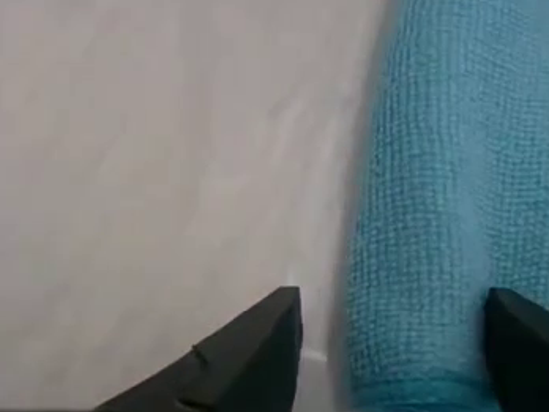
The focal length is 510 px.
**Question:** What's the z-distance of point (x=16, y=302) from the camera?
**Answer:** 11.7 centimeters

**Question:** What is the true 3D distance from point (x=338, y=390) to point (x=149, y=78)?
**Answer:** 9.1 centimeters

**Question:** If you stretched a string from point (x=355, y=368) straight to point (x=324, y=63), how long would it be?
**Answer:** 8.3 centimeters

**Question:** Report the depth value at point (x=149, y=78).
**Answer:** 13.9 centimeters

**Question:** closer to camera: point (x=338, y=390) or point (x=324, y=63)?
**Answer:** point (x=338, y=390)

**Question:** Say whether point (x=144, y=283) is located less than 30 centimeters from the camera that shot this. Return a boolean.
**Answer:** true

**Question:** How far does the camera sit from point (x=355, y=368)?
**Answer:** 10.6 centimeters

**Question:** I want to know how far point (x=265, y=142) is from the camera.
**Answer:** 13.3 centimeters

